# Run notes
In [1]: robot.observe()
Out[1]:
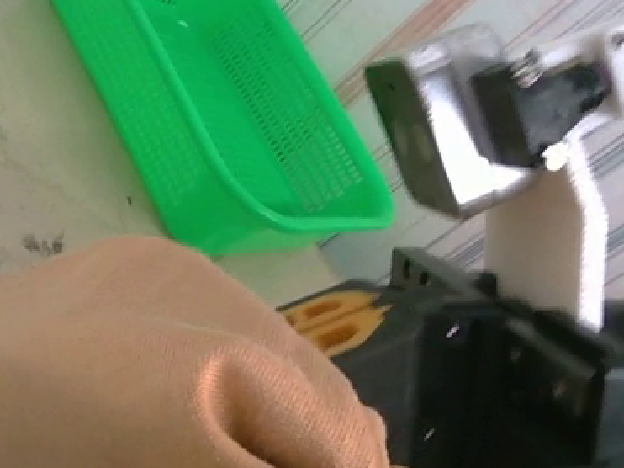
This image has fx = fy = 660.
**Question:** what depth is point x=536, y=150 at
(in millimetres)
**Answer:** 145mm

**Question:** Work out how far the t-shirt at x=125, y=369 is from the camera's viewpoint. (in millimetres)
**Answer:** 76mm

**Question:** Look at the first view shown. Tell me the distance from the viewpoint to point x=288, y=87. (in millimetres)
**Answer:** 720mm

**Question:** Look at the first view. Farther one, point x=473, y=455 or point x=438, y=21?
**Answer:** point x=438, y=21

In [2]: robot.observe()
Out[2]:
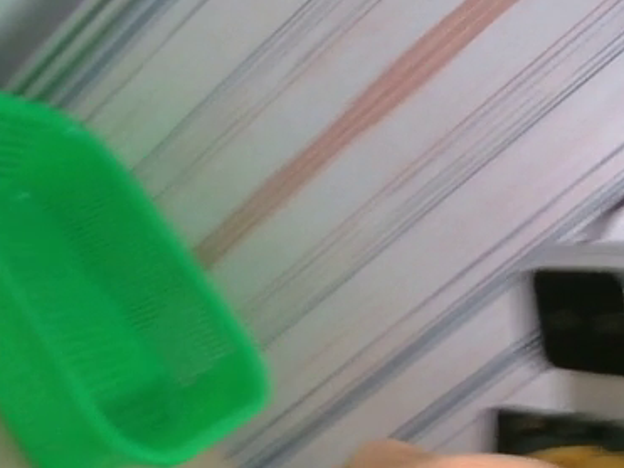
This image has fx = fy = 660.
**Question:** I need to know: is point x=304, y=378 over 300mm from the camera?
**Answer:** yes

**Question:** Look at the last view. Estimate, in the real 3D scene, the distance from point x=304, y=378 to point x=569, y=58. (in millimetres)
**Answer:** 435mm

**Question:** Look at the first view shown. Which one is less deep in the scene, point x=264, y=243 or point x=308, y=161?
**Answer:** point x=264, y=243

